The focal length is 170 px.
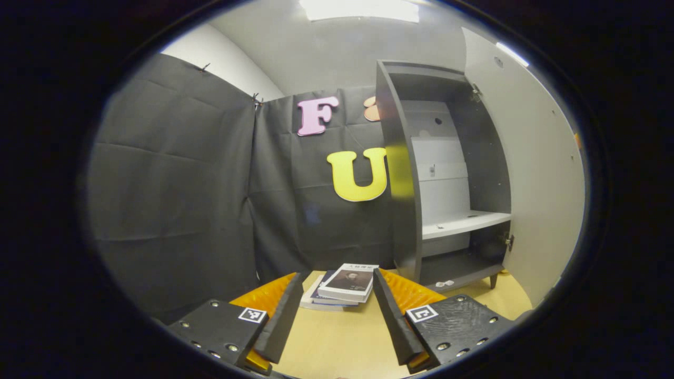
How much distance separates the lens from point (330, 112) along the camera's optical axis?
3.385 ft

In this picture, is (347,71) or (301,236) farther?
(347,71)

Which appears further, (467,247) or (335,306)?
(467,247)

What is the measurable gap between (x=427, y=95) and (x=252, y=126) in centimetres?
113.1

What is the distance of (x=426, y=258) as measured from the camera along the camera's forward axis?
583 mm

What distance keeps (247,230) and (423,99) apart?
1.293 m

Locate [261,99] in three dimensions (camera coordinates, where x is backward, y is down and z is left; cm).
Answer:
(-114.1, -89.0, 63.6)

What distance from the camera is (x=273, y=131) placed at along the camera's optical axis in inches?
41.20

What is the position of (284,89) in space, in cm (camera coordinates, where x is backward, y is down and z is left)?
(-230.3, -199.8, 89.8)

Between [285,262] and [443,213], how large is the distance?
952mm

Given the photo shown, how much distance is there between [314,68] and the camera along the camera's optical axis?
183.1 cm

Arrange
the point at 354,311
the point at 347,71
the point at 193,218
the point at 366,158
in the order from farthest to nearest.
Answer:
1. the point at 347,71
2. the point at 366,158
3. the point at 193,218
4. the point at 354,311

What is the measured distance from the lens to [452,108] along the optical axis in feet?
1.986

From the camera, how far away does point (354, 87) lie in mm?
1064

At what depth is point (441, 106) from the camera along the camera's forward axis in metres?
0.666

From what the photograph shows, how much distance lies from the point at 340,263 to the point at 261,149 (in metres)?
0.970

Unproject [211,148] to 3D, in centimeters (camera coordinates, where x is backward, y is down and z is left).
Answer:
(-69.1, -26.1, 66.7)

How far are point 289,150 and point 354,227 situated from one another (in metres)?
0.674

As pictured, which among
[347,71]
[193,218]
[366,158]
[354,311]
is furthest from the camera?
[347,71]

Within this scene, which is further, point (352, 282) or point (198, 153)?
point (198, 153)

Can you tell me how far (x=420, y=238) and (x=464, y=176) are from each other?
51.9cm

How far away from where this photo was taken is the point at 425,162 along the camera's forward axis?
26.35 inches

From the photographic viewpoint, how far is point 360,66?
1779 millimetres
